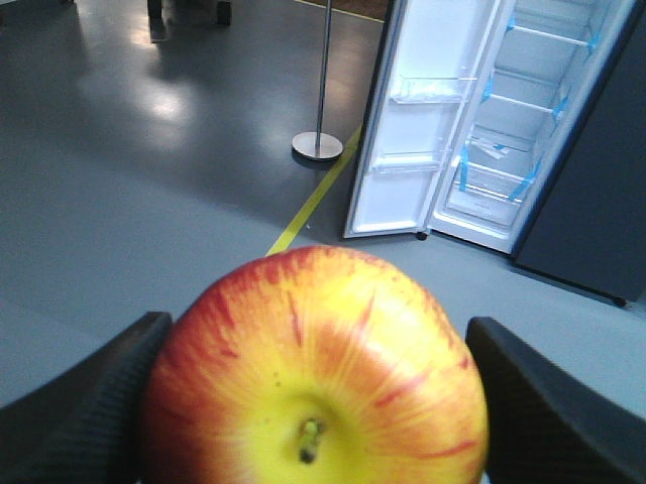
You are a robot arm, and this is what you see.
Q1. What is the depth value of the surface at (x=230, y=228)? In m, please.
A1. Looks like 2.060 m.

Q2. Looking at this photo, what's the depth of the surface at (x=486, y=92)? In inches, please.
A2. It's roughly 75.2 in from the lens.

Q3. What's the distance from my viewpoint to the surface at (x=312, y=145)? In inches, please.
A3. The camera is 103.8 in from the surface at (x=312, y=145).

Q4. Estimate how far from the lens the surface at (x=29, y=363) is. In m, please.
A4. I'd estimate 1.460 m.

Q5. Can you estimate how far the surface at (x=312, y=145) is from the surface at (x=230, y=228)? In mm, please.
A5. Best guess: 792 mm.

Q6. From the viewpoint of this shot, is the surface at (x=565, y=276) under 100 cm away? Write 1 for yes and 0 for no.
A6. 0

